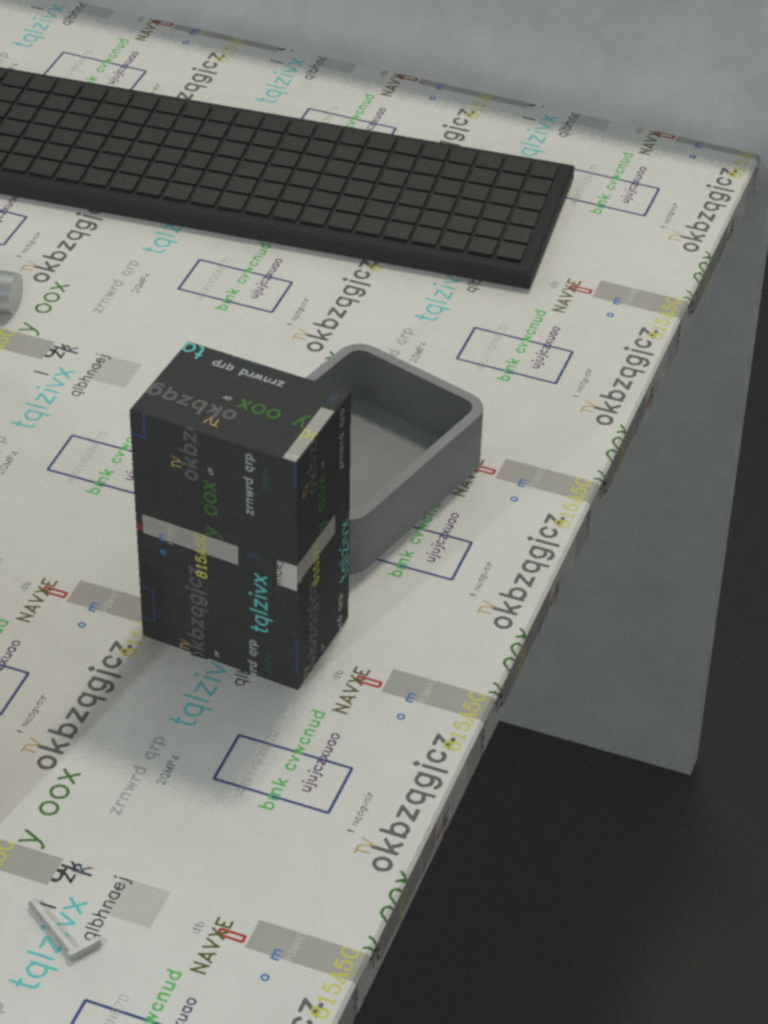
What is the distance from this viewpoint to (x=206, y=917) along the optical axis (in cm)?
137.1

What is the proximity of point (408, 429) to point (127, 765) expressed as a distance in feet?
1.034

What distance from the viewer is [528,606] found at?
1.543 m

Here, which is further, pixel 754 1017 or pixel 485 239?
pixel 754 1017

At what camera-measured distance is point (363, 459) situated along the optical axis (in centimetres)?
163.1

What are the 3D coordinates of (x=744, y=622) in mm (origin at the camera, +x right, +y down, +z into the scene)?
(324, 99, 2440)

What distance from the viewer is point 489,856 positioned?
2.230 metres

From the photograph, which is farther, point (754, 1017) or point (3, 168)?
point (754, 1017)

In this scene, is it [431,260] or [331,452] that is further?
[431,260]

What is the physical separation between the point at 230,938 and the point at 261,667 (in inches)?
7.20

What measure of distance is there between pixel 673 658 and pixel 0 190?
0.716m

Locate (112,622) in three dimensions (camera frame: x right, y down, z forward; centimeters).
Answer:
(-15.3, 6.2, 152.8)

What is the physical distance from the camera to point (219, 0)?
77.41 inches

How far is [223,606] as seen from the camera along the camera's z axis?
1473 millimetres

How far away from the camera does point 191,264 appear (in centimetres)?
177.7

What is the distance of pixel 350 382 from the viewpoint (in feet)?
5.446

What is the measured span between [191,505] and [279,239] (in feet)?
1.306
